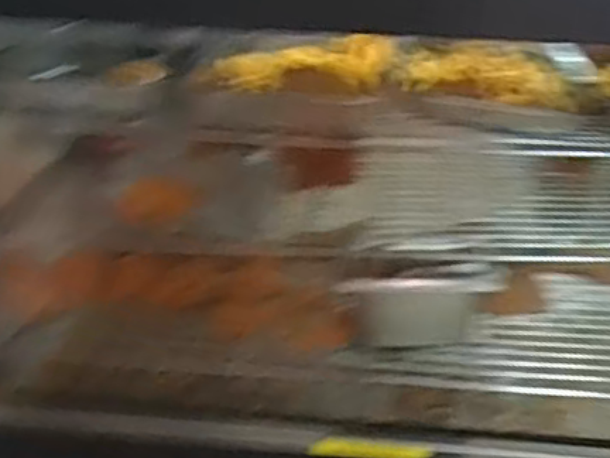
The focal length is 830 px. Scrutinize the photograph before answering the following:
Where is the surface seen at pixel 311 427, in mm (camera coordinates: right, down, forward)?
(8, 207, 884)

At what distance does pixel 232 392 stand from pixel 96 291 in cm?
20.2

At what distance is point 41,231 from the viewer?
1.038m

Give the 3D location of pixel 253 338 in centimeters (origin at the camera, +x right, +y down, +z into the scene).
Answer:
(-6.2, 13.3, 103.6)

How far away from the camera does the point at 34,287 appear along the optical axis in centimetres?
105.5

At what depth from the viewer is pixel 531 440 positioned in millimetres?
881

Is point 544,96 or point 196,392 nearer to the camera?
point 544,96

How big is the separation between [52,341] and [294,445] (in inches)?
12.87

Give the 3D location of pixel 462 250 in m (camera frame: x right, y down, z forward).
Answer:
(0.177, 0.023, 0.925)

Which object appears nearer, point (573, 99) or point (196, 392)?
point (573, 99)

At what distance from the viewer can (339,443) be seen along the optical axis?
875 mm

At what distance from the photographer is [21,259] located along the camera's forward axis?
102.5cm

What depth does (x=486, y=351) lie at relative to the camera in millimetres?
1042

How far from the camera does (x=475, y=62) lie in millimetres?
941

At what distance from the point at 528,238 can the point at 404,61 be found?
24.3cm

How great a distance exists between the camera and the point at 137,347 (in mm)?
1029

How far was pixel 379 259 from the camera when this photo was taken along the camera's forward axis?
0.912m

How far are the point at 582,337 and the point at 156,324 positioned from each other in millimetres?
537

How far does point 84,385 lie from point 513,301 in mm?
516

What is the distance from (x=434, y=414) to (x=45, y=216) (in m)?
0.521
